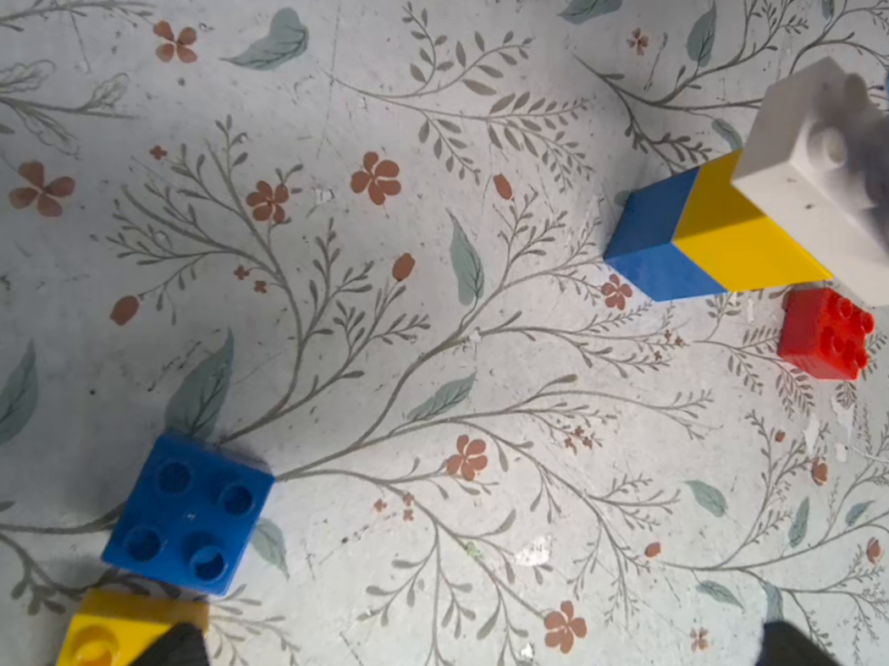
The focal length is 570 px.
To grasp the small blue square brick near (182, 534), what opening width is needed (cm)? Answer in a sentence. For the small blue square brick near (182, 534), the width is 3.1 cm.
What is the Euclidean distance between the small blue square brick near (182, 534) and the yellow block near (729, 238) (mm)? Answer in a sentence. The real-world distance between the small blue square brick near (182, 534) and the yellow block near (729, 238) is approximately 175 mm.
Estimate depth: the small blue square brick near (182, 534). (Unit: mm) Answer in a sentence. Looking through the camera, the small blue square brick near (182, 534) is about 148 mm away.
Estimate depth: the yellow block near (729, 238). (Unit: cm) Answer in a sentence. The yellow block near (729, 238) appears at a camera distance of 17.7 cm.
